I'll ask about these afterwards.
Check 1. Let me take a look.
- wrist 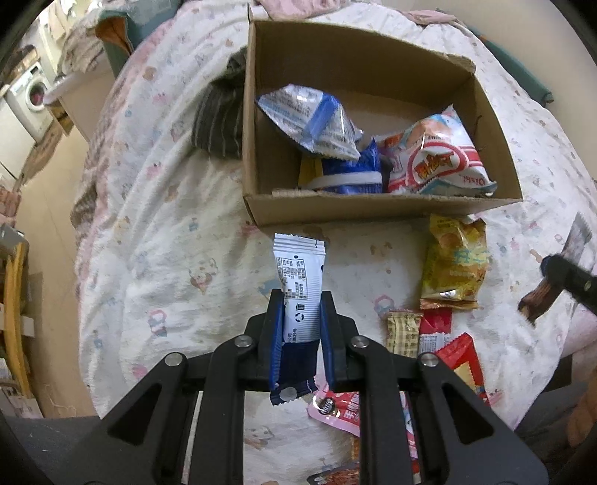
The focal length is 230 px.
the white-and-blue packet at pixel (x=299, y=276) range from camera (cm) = 11.0
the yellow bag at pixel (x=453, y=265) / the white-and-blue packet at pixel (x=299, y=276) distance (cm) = 14.6
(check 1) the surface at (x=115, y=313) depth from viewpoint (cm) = 16.2
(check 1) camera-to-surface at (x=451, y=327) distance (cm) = 17.9
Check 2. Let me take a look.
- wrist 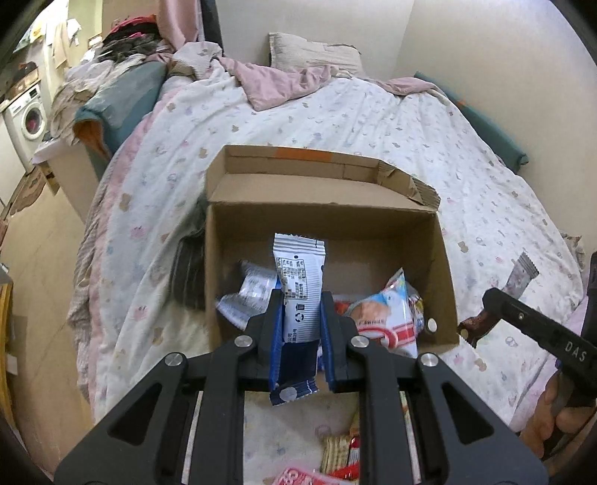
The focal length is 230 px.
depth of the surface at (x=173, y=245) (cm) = 29.3
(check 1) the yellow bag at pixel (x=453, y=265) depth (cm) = 16.7
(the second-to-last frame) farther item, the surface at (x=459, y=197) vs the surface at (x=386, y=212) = surface at (x=386, y=212)
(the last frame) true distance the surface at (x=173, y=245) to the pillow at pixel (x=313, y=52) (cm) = 138.3
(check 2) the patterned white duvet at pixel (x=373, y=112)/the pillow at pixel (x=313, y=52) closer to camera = patterned white duvet
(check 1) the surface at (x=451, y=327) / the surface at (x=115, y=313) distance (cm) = 33.1
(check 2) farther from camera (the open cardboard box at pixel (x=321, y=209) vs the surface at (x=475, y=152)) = surface at (x=475, y=152)
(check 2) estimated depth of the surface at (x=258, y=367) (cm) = 6.8
